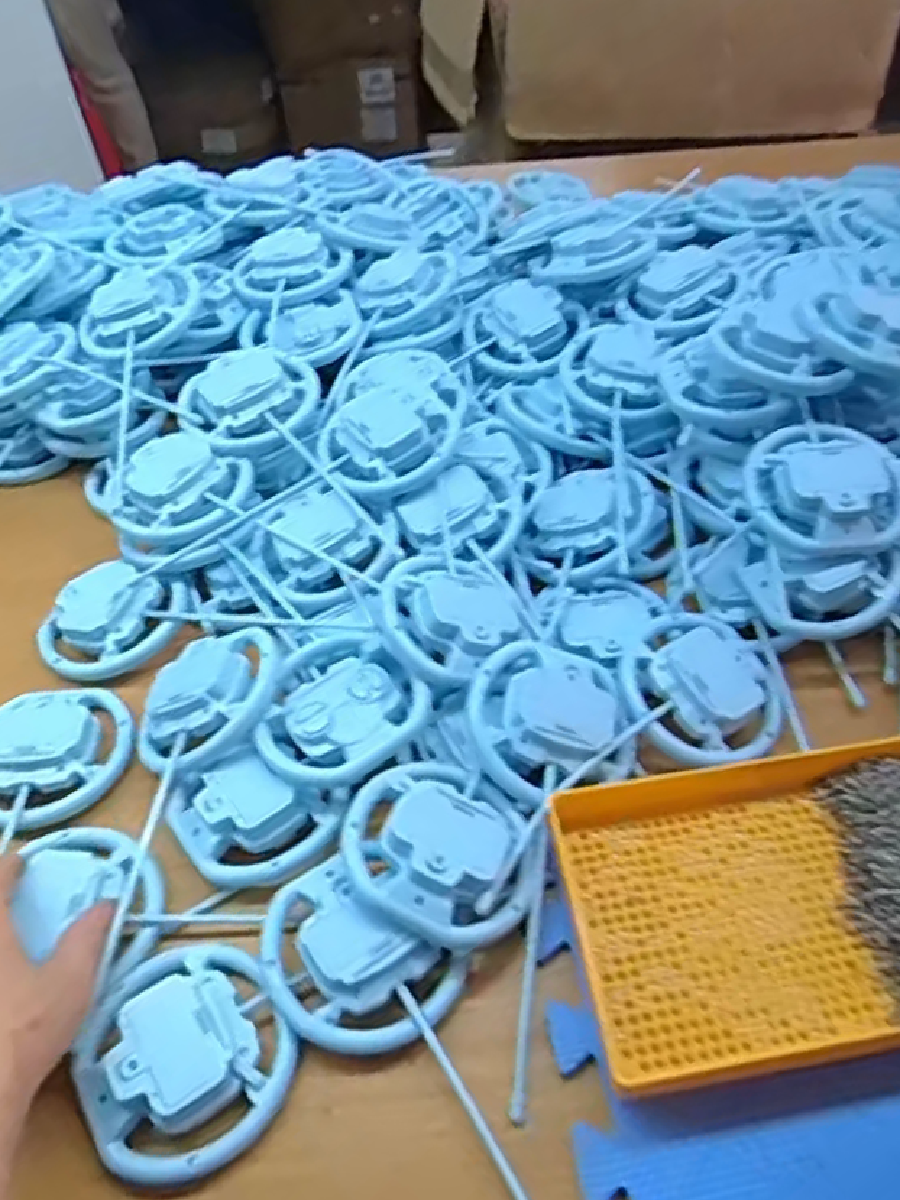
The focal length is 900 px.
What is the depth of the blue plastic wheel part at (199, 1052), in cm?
42.7
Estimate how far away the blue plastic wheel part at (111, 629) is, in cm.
62.1
